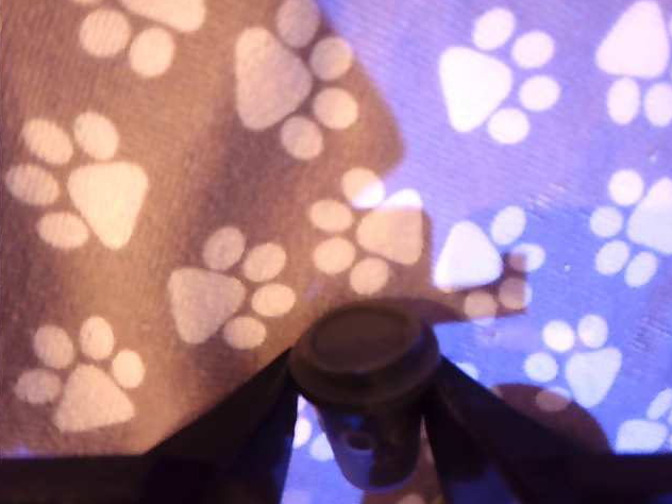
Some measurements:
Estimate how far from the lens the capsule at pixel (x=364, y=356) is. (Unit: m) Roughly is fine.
Depth: 0.11 m.
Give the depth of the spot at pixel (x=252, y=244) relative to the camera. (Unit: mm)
124 mm.
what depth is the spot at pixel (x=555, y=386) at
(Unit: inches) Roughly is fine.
Somewhere near 6 in.
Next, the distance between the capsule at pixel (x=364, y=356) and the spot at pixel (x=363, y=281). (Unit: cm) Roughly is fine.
3 cm
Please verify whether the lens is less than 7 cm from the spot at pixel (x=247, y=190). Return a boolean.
False
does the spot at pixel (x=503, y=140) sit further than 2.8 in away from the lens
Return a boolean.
True
